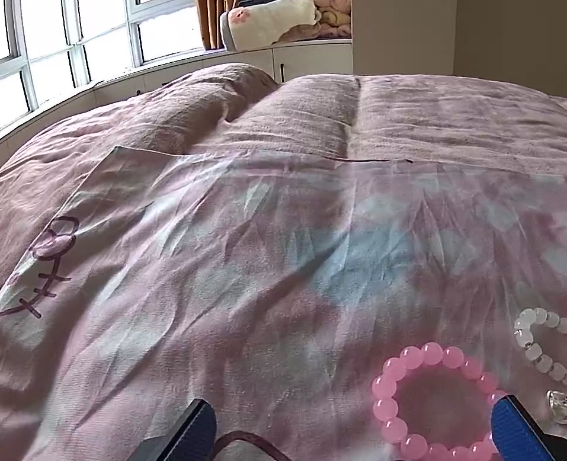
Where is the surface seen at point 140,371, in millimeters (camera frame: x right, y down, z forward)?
(-78, 69, 171)

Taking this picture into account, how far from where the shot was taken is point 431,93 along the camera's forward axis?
63.4 centimetres

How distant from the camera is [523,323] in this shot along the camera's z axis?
0.183m

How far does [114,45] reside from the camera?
2255mm

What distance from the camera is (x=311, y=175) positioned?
0.338 m

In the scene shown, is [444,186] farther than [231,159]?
No

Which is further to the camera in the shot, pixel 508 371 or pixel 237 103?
pixel 237 103

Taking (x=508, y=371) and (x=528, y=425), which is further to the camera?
(x=508, y=371)

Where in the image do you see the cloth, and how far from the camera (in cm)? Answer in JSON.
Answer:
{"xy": [240, 272], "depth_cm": 22.9}

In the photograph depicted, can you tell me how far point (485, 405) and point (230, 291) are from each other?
158 mm

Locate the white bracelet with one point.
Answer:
(561,345)

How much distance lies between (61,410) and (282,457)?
128 millimetres

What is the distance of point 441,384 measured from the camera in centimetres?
15.9

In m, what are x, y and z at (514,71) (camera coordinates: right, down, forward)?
(0.889, -0.715, 1.183)

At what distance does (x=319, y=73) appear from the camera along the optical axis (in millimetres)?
1598

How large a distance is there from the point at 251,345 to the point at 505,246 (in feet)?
0.642

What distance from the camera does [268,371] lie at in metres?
0.171

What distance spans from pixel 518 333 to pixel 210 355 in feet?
0.587

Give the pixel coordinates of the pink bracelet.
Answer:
[435, 405]

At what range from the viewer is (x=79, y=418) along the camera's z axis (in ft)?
0.493
